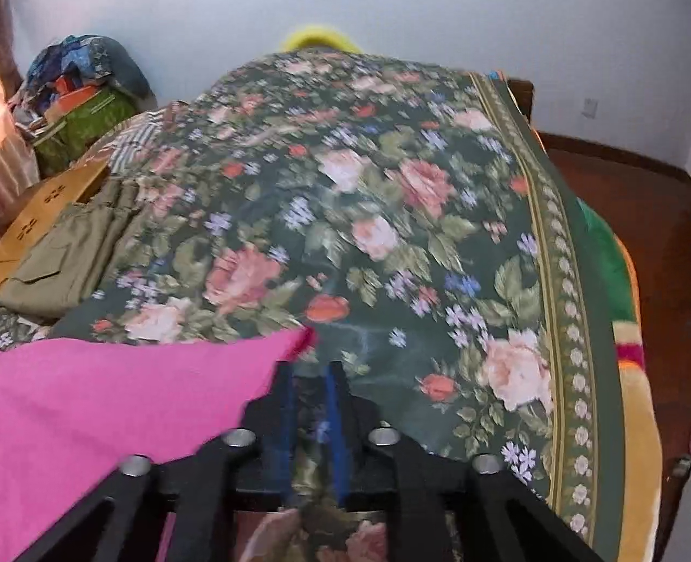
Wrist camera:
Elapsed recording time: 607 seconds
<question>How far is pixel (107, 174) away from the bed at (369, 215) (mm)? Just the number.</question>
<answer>781</answer>
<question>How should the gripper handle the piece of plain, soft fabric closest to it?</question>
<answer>Pinch it gently by a corner or edge and lift slowly so that it doesn't bunch up or drag other things along.</answer>
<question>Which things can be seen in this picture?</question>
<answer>There is a floral cover, a pink cloth, folded olive clothing, a flat yellowish-brown item, a pile of colourful things, a rounded yellow object, a wall, a floor and a dark gripper.</answer>
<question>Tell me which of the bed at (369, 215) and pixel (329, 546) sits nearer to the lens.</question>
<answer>pixel (329, 546)</answer>
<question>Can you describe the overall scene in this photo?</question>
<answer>A dark gripper reaches over a large surface, likely a bed, spread with a dark green floral cover, with a bright pink cloth at the lower left. Folded olive clothing, a flat yellowish-brown item and a pile of colourful things lie along the left side. Behind them are a pale wall and a reddish-brown floor.</answer>
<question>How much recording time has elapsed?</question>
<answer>The elapsed recording time is 607 seconds.</answer>
